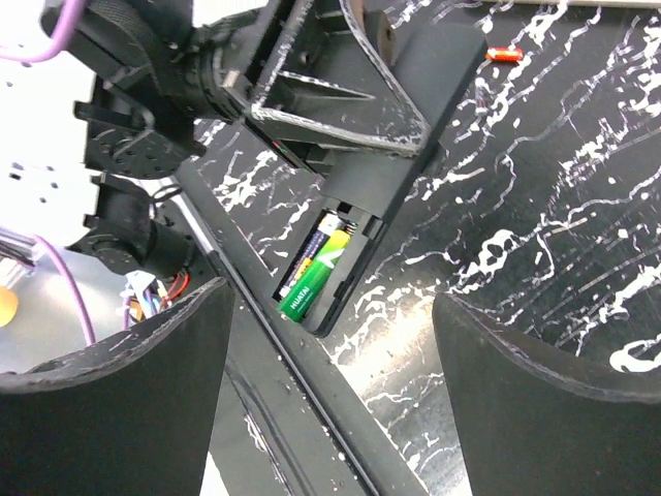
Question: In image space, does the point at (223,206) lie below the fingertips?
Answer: No.

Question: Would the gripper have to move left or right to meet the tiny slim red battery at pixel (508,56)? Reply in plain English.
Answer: Right, judging by the image.

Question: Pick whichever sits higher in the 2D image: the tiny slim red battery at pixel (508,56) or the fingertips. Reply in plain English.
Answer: In the 2D image, the tiny slim red battery at pixel (508,56) appears higher than the fingertips.

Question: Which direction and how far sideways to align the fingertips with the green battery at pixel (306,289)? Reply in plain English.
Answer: Best guess: 1.0 centimeters left.

